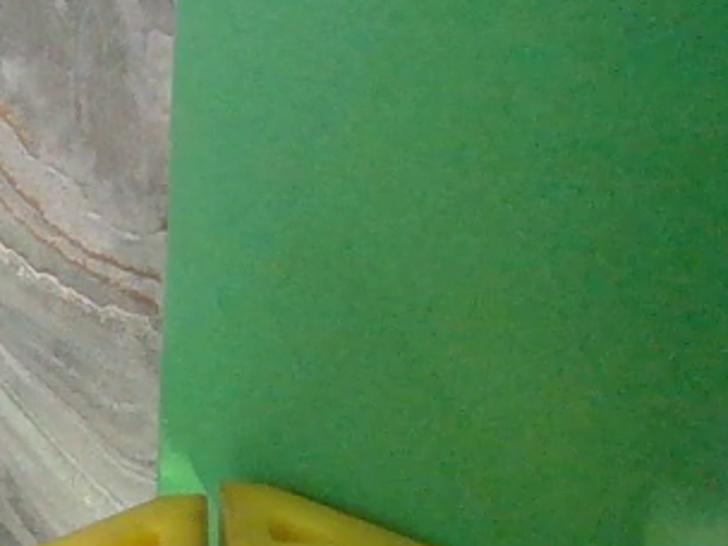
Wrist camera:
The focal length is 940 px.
What's the distance from my viewpoint to the point at (532, 65)? -> around 6cm
What's the distance from my viewpoint to the flat green panel @ (518, 132)? -> around 7cm
How far does the point at (111, 3) lie from the point of view of this shot? -> around 10cm
Compute the depth difference, the point at (49, 353) minus the point at (468, 501). -> around 4cm
Along the viewing direction, how far away is the point at (58, 477)? -> around 13cm
Depth to the point at (37, 183), please. -> around 11cm
Distance of the point at (650, 542) from the lens? -> around 7cm
